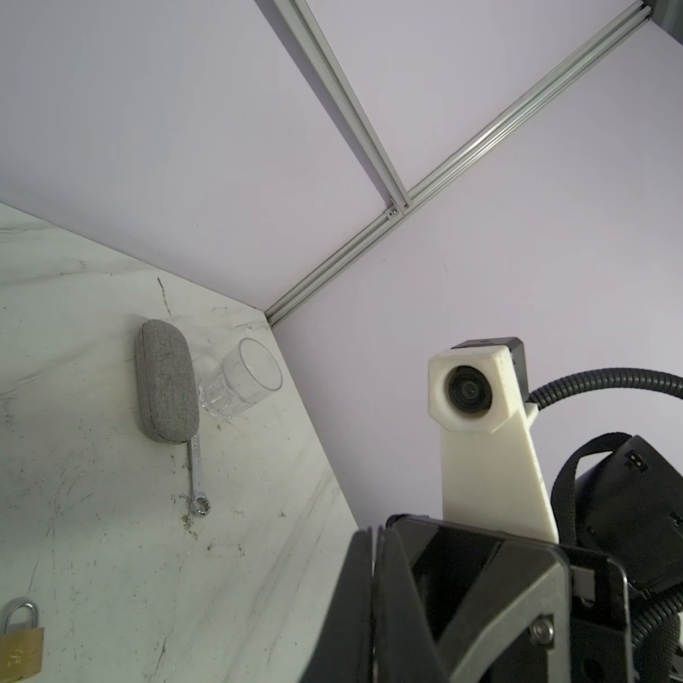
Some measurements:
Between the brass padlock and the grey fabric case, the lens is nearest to the brass padlock.
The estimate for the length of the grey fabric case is one hundred fifty-seven millimetres.
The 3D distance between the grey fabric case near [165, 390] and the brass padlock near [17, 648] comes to two hundred thirty-four millimetres.
